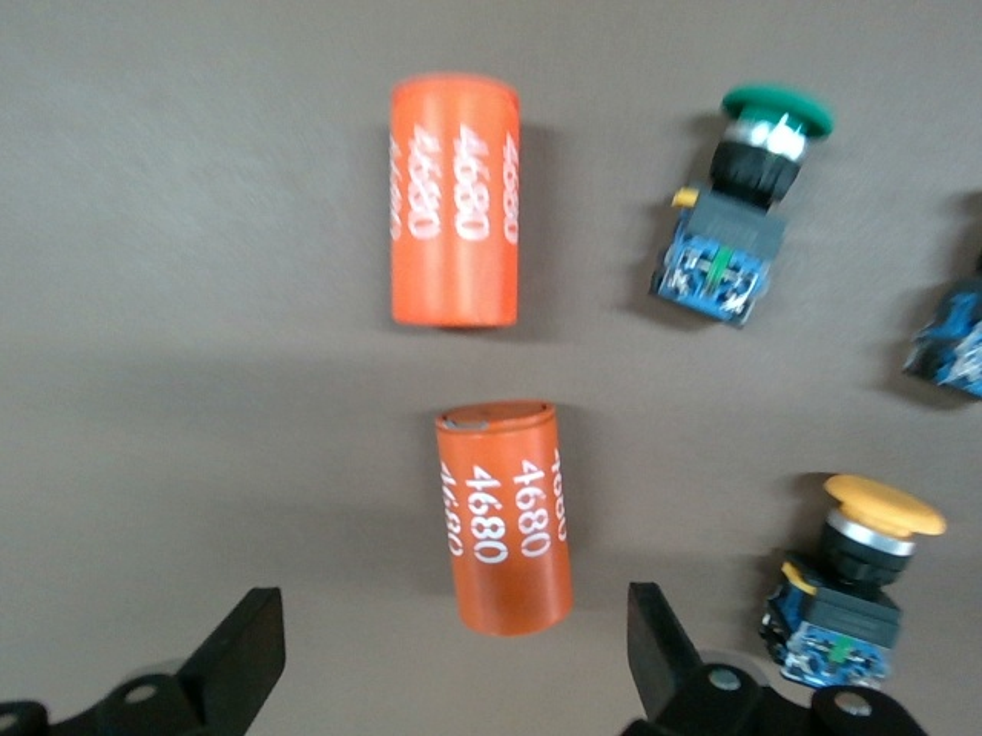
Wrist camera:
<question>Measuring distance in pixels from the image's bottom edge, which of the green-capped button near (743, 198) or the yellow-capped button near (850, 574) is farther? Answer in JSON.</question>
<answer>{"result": "the green-capped button"}</answer>
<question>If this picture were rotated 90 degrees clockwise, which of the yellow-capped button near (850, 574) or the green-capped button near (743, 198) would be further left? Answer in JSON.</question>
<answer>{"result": "the yellow-capped button"}</answer>
